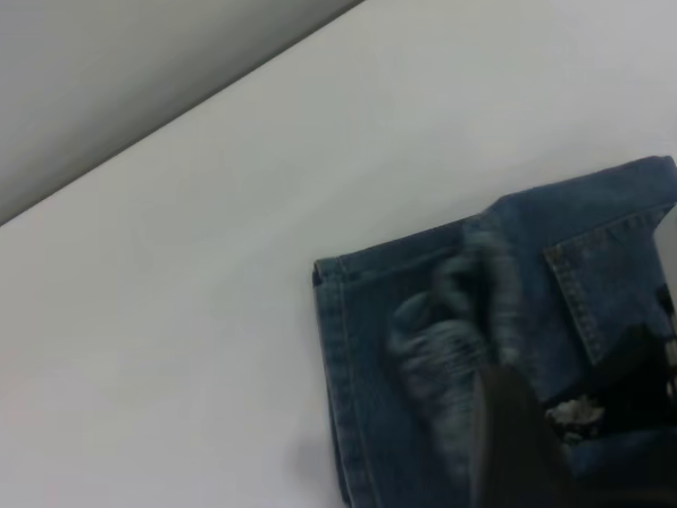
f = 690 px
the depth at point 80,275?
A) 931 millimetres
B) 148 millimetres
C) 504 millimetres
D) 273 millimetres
C
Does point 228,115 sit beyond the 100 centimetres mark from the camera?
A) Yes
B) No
B
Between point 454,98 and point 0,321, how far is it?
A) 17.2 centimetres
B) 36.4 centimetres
B
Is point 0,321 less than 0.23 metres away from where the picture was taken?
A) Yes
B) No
B
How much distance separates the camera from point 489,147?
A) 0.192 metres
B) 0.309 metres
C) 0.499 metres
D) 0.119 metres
C
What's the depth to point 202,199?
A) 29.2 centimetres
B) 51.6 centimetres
B
